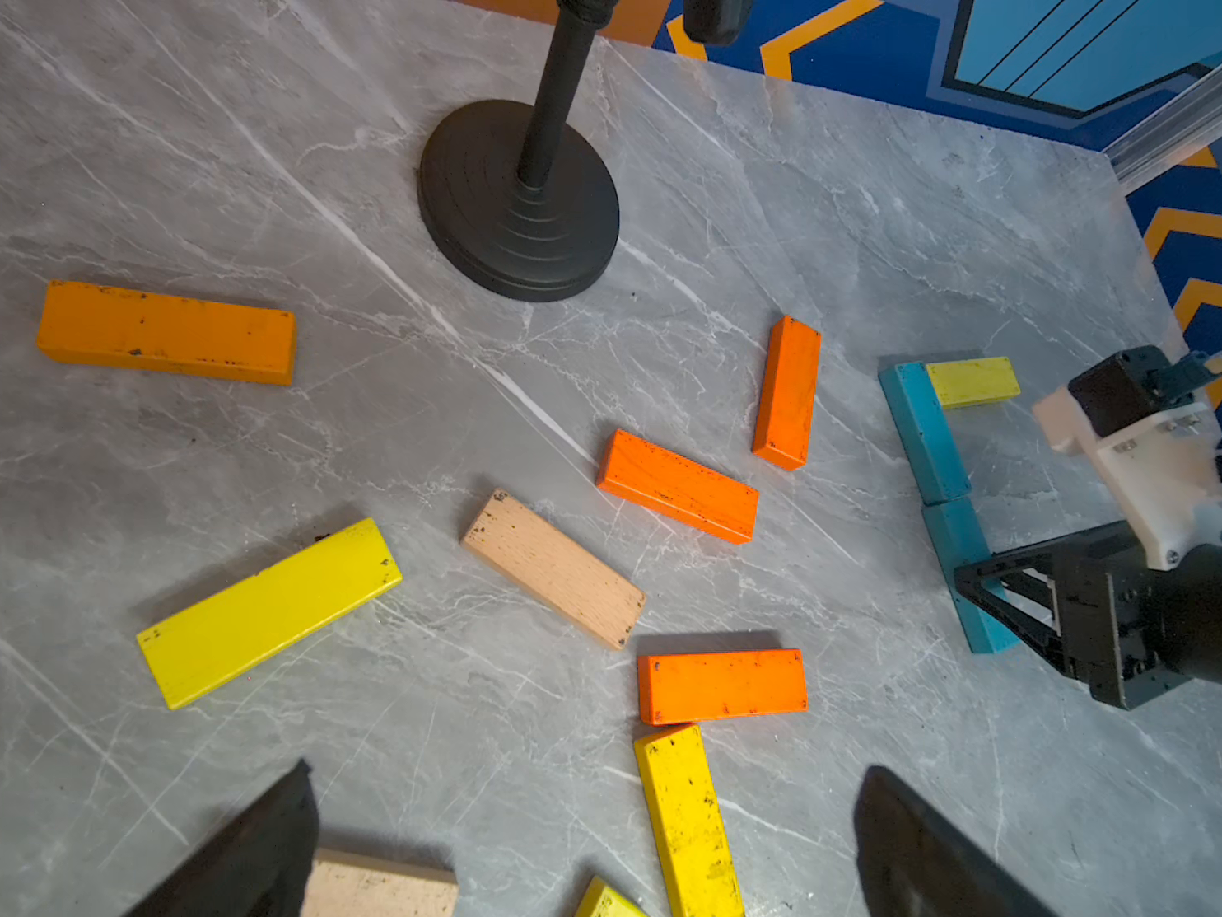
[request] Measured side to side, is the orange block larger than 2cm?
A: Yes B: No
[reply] A
